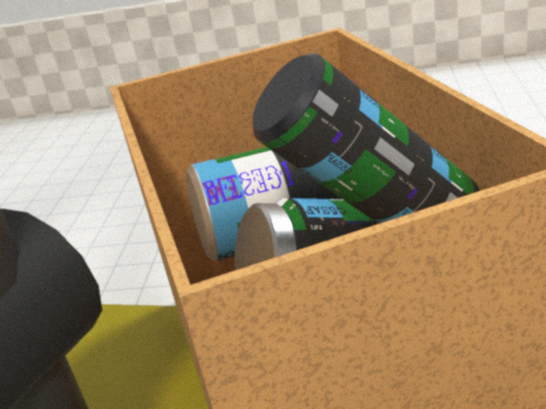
What's the straight distance from the spot at pixel (355,400) over to the can located at (352,142) in cm? 13.0 cm.
How far off is the spot at pixel (532,39) from whoever took this picture in cm? 102.2 cm.
Along the viewing direction, how far away is the can located at (352,142) in cm? 32.3 cm.
how far away is the spot at pixel (355,400) from the camera in this shot
I need it in cm. 33.0 cm.
How far does the camera sit from the spot at pixel (376,25) in cm? 103.0 cm.
